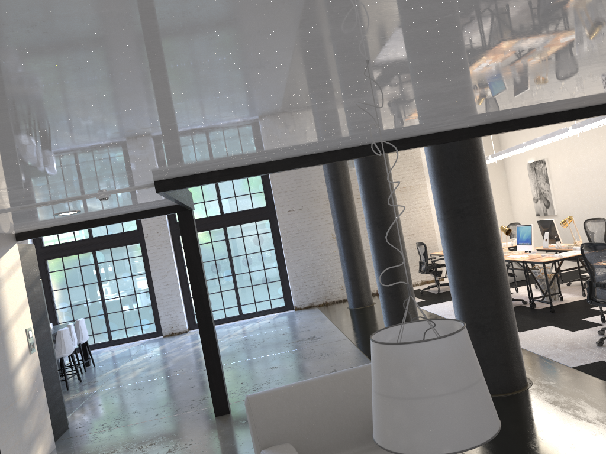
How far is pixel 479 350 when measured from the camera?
4.71 meters

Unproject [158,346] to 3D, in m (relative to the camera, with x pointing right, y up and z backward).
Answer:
(-2.95, -2.27, -10.73)

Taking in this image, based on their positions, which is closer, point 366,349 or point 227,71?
point 227,71

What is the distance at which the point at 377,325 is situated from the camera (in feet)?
28.5

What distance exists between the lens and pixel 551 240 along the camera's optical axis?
8731 millimetres

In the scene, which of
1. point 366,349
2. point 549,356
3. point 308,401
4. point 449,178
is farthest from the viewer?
point 366,349

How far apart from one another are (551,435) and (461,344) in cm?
262

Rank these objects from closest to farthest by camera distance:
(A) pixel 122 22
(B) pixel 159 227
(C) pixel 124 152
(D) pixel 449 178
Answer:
(A) pixel 122 22, (C) pixel 124 152, (D) pixel 449 178, (B) pixel 159 227

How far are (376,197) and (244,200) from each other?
523 cm

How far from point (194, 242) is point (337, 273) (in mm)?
7001

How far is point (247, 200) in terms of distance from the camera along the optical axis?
1235 cm

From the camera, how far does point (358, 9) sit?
1366 mm

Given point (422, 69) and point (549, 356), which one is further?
point (549, 356)

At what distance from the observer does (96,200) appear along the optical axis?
13.5 feet

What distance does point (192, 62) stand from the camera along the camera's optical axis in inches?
60.1

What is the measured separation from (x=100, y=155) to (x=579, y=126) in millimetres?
6631

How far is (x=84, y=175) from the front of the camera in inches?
117

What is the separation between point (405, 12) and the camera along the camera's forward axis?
56.7 inches

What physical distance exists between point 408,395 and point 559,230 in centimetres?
1049

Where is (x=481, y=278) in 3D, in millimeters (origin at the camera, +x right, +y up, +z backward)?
(1585, -388, -4661)

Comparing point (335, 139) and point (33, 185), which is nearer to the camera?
point (33, 185)

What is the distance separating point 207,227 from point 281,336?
3958 mm

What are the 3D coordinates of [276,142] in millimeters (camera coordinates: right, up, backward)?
(-153, 539, -3058)
